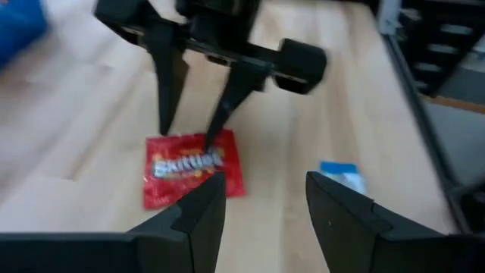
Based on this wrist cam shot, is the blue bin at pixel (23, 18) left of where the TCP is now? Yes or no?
yes

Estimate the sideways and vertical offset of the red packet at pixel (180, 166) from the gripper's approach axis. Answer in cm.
You'd move 6.8 cm to the left and 4.3 cm down.

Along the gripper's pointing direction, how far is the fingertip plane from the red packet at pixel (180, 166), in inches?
4.0 in more.

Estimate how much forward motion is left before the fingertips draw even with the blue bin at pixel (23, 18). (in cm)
Something like 23.7 cm.

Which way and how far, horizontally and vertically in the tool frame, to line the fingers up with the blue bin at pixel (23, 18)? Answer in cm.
In the tool frame, pointing the fingers straight at the blue bin at pixel (23, 18) calls for a shift of 28.5 cm to the left and 9.2 cm up.

